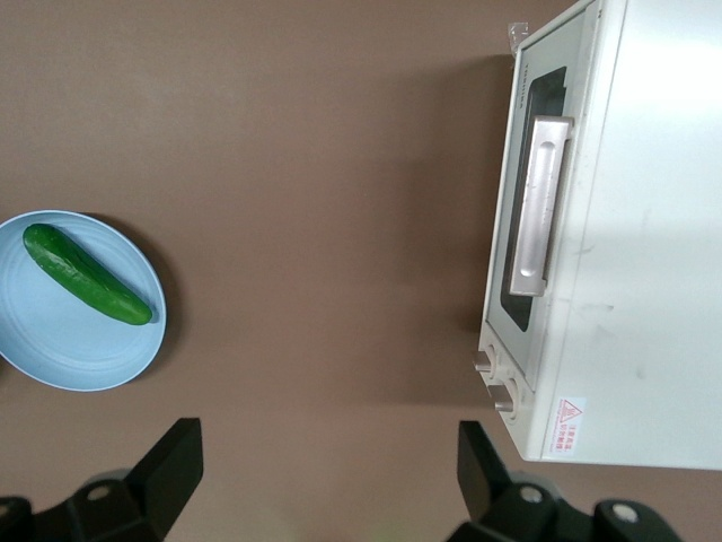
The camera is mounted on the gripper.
Prompt: How far from the camera would you say the surface at <26, 23> is? Measure in m.
Response: 0.46 metres

Prompt: Can you see a cucumber? Return a boolean.
Response: true

Prompt: Depth estimate for the plate, please. Measure in m. It may not be in the frame, in which case answer 'absent'.
Response: 0.55 metres

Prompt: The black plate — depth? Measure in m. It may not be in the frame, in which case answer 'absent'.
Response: absent

